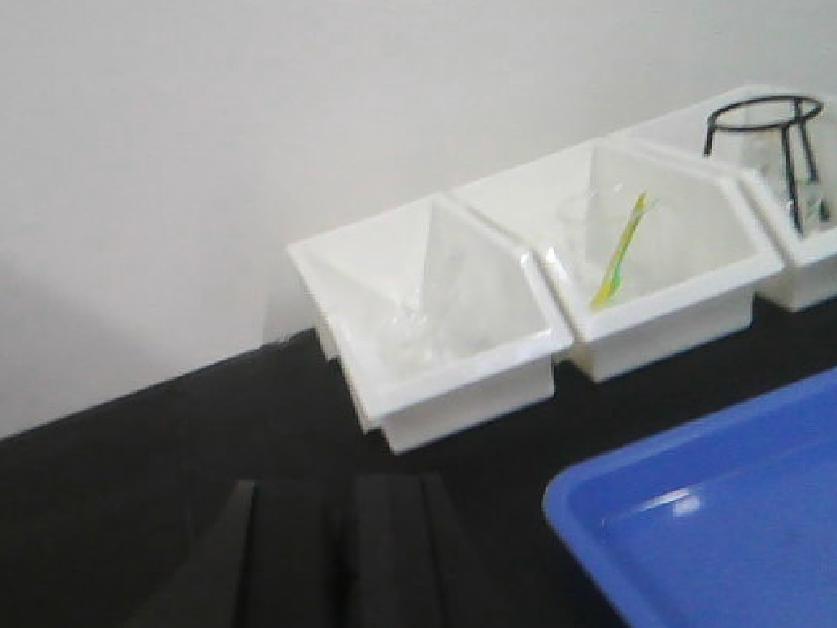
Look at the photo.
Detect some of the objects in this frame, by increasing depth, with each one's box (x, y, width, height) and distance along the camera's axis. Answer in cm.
1. white plastic bin: [455, 141, 327, 240], 61.7 cm
2. black wire frame: [702, 95, 122, 139], 64.4 cm
3. yellow green strip: [590, 193, 56, 117], 65.4 cm
4. white plastic bin: [288, 196, 284, 257], 69.9 cm

